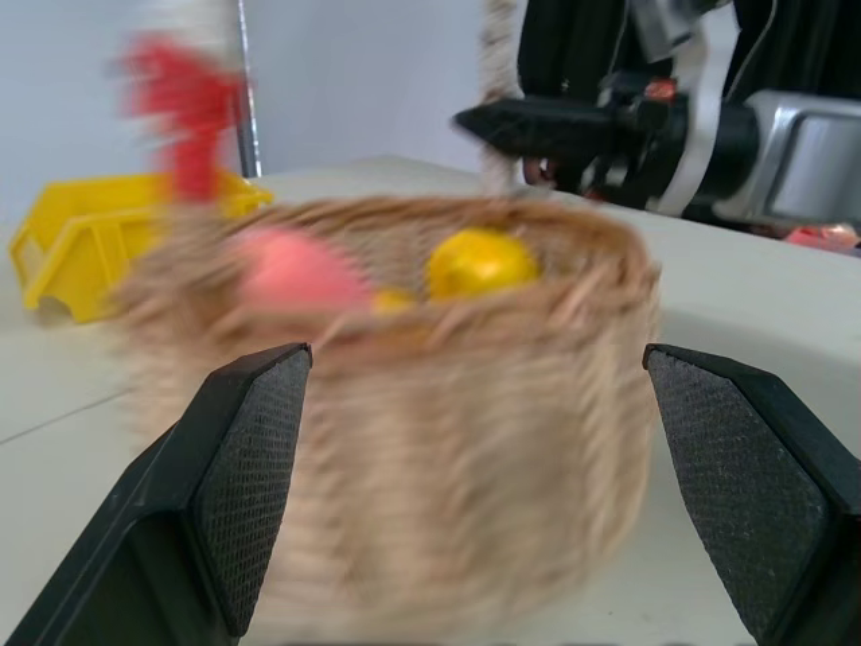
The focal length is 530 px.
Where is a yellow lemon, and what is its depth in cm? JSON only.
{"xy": [479, 261], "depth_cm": 21.2}
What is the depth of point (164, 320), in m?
0.127
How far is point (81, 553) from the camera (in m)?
0.055
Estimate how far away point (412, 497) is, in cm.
13.6
